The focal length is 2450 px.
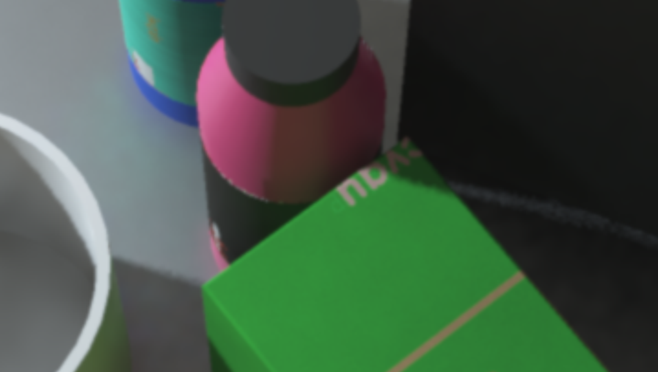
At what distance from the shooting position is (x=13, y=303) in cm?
63.9

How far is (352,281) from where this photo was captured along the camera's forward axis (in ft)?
1.781

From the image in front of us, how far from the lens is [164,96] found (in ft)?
2.134

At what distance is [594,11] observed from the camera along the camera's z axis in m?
0.548

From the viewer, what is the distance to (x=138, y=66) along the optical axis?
2.126 feet

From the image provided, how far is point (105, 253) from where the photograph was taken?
563 millimetres

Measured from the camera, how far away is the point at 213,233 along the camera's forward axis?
2.057 ft
